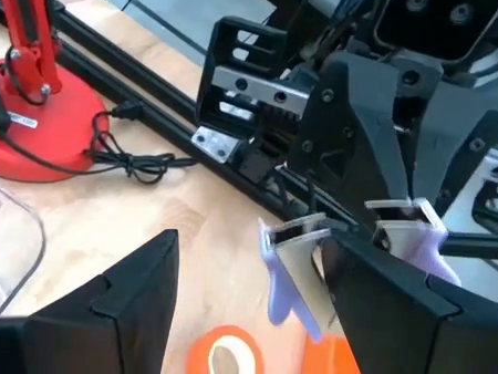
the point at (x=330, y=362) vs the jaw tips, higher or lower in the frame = lower
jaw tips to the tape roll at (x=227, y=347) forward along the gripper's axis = 13.0 cm
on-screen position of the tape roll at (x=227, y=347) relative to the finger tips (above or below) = below
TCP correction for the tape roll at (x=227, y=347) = 0.2 cm to the left, then 17.4 cm down
